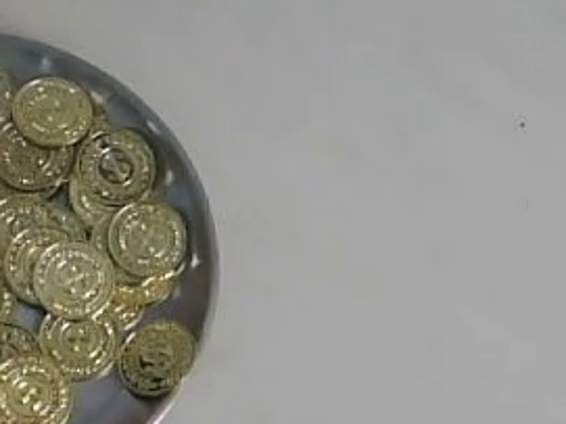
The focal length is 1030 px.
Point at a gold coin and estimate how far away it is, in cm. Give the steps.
Position in the image: (157, 354)
Edges: (127, 386), (185, 329)
Size in pixels = √((185 - 127)² + (386 - 329)²) = 81 px
Actual size ≈ 3.4 cm
Depth = focal length × actual size / size in pixels = 1030 × 3.4 / 81 = 43.2 cm
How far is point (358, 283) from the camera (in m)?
0.466
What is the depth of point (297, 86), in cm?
48.9
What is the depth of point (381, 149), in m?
0.488
